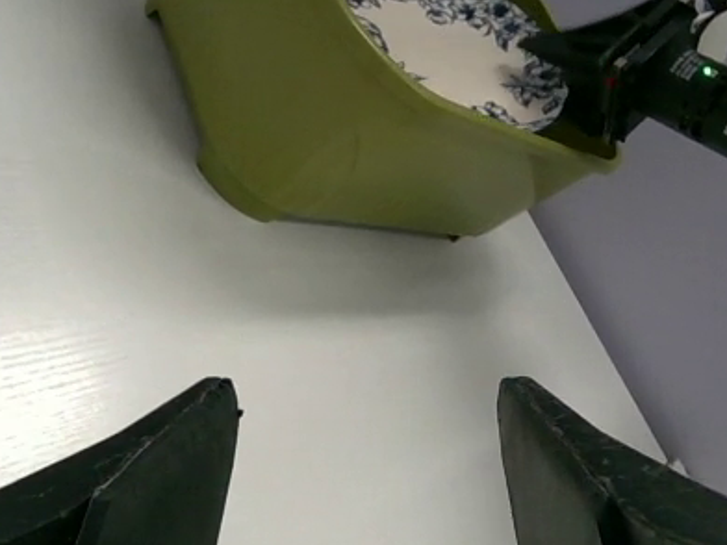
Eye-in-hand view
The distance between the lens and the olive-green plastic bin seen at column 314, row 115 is 46 cm.
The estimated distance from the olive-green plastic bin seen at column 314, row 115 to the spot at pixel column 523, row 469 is 36 cm.
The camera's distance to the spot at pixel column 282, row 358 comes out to 47 cm.
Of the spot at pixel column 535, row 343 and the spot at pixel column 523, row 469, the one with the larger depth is the spot at pixel column 535, row 343.
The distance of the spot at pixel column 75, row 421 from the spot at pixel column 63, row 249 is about 10 cm.
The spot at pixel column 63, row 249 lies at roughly 39 cm from the camera.
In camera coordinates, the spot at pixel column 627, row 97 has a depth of 53 cm.
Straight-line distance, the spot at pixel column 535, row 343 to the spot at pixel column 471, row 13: 31 cm.
